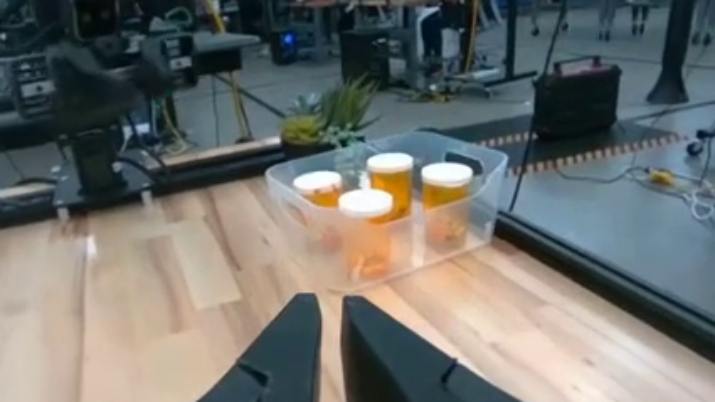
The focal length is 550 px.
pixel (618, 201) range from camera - 2.8 m
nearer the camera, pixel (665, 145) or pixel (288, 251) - pixel (288, 251)
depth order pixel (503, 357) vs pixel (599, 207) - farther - pixel (599, 207)
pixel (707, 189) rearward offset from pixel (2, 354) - 2.4 m
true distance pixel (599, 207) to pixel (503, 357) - 2.5 m
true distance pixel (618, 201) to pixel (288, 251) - 2.6 m
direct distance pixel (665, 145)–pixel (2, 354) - 3.8 m
